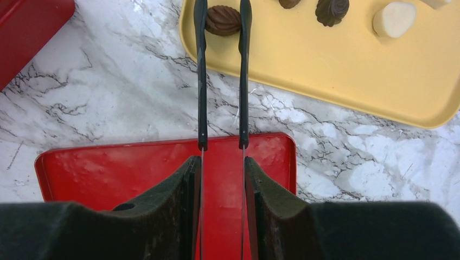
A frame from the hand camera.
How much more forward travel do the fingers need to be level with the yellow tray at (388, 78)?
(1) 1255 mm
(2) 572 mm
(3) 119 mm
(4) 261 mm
3
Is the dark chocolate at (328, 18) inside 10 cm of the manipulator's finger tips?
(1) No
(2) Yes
1
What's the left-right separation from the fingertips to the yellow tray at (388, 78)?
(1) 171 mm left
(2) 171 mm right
2
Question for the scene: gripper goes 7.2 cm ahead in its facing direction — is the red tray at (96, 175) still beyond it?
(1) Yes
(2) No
2
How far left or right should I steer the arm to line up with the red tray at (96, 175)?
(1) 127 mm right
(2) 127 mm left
2
